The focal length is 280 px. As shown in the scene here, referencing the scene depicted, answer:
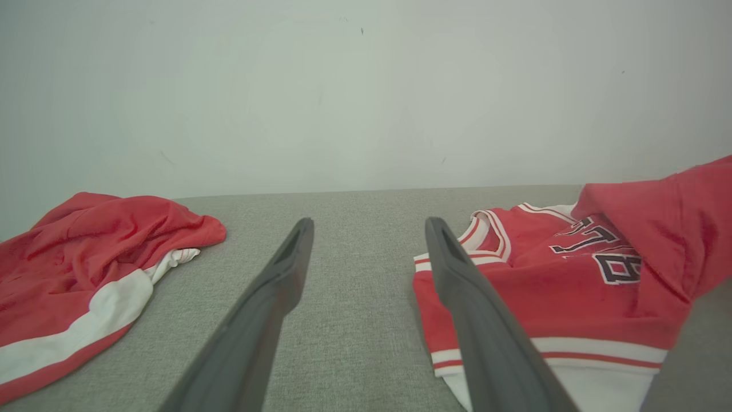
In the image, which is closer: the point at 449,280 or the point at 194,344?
the point at 449,280

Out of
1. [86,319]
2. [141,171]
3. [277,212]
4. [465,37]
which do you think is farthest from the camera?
[141,171]

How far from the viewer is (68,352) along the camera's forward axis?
189 mm

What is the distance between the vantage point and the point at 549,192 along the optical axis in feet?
1.486

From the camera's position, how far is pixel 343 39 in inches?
19.71

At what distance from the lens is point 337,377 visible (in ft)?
0.625

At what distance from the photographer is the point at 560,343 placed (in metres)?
0.189

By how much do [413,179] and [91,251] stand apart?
0.556m

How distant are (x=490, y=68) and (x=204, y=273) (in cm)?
60.9

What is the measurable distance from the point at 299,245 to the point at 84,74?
0.698 metres

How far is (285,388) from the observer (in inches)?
7.26

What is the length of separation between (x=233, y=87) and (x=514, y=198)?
0.542 meters

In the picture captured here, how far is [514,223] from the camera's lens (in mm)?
338

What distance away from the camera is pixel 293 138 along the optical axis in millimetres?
575

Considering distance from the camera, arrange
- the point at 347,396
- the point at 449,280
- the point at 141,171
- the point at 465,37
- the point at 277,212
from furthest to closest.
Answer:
the point at 141,171 → the point at 465,37 → the point at 277,212 → the point at 347,396 → the point at 449,280

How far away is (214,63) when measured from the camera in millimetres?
500

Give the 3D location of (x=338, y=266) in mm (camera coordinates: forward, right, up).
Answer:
(281, -27, -49)

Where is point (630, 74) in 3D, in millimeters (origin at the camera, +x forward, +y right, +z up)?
(572, 584, 318)

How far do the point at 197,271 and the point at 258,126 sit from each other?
1.220 ft

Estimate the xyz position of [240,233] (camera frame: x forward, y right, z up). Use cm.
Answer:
(34.3, -15.5, -1.8)

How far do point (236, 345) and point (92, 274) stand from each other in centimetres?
27.4

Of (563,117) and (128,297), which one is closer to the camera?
(128,297)

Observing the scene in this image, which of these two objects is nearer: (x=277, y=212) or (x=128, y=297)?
(x=128, y=297)
